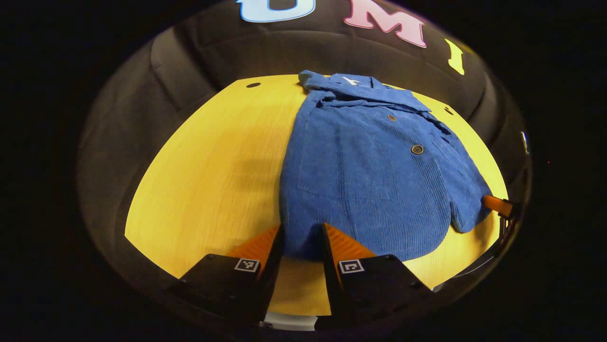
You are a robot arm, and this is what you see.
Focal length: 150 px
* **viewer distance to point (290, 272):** 4.6in.
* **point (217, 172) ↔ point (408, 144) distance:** 12.2in.
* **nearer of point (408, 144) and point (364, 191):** Point (364, 191).
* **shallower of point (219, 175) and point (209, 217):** Point (209, 217).
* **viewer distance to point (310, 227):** 5.6in.
